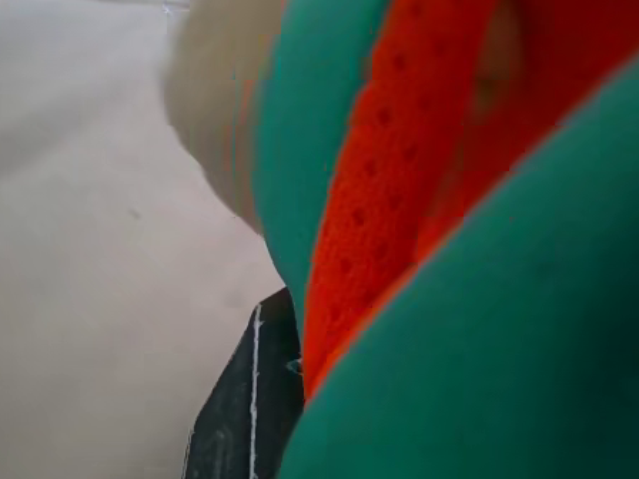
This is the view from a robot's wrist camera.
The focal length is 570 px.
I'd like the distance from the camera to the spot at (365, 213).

Around 63 mm.

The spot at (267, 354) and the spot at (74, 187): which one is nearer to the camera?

The spot at (267, 354) is closest.

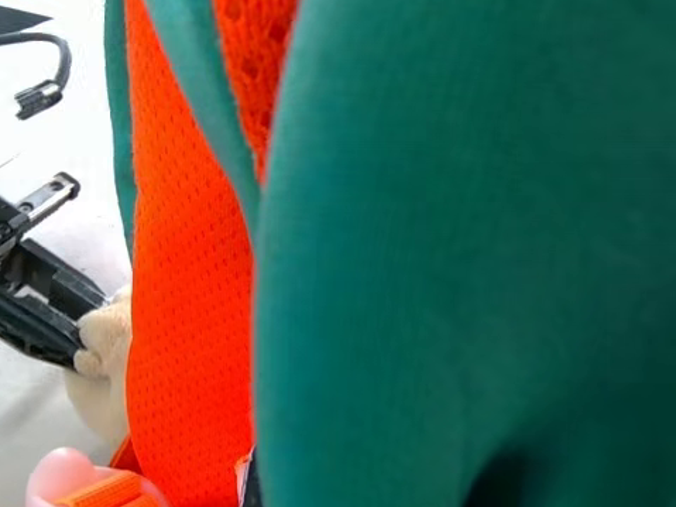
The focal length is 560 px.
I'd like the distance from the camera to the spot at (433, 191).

Around 48 mm.

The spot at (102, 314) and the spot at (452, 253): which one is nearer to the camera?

The spot at (452, 253) is closest.

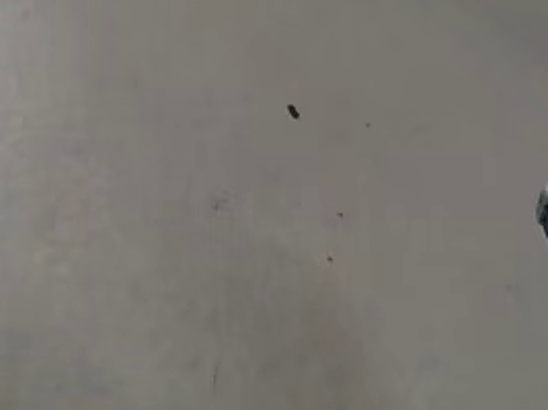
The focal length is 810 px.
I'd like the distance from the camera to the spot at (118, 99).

Around 167 mm.

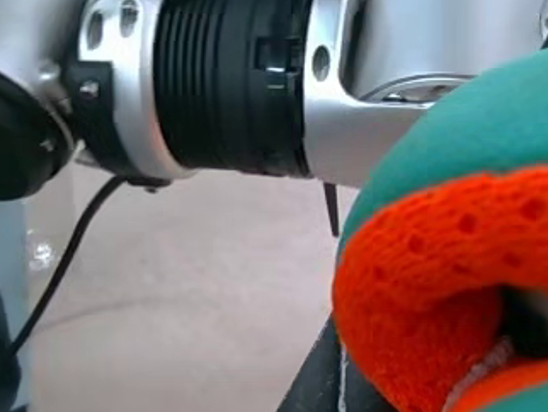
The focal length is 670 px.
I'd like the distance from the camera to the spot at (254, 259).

Around 377 mm.

